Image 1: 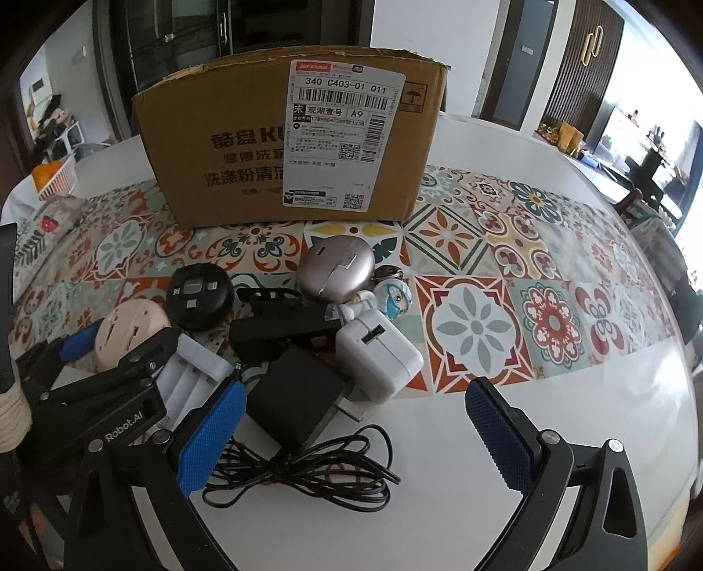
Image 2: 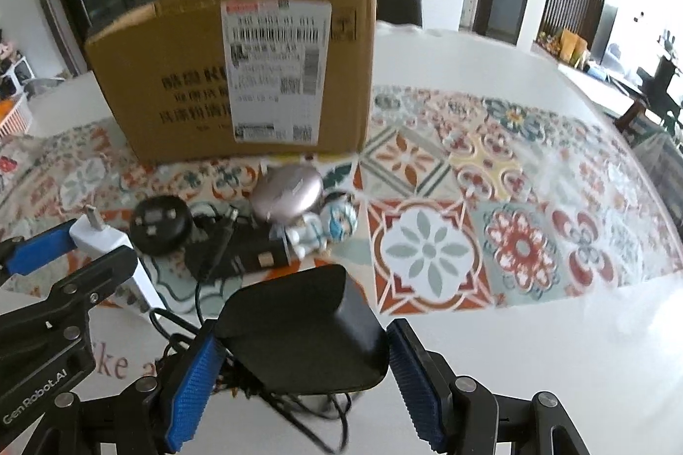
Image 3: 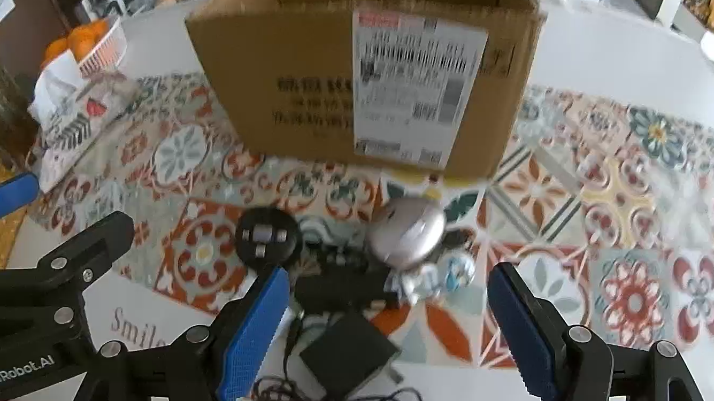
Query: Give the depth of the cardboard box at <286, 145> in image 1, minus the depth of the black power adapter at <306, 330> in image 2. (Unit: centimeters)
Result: 7.7 cm
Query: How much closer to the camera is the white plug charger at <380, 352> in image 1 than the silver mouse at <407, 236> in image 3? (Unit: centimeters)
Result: 8.9 cm
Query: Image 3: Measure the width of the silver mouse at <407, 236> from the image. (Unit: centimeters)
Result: 5.9 cm
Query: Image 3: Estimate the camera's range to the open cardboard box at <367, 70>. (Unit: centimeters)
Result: 19.6 cm
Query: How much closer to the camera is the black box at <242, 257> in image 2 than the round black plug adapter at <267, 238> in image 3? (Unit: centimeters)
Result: 3.3 cm
